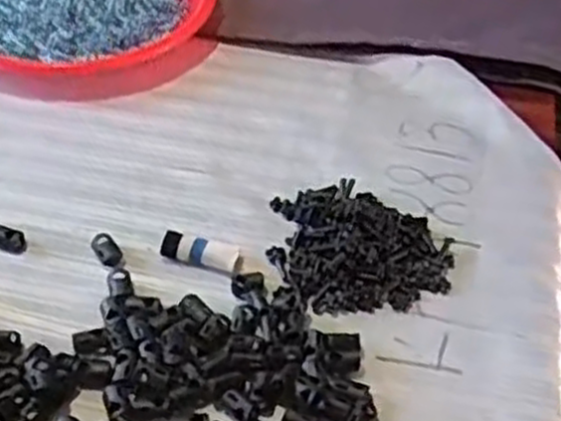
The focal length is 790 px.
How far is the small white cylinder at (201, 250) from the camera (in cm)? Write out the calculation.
Opposite edges: (161, 242), (242, 263)
Actual size ≈ 5.2 cm
Size in the image = √((242 − 161)² + (263 − 242)²) = 84 px
Depth = focal length × actual size / size in the image = 790 × 5.2 / 84 = 48.9 cm
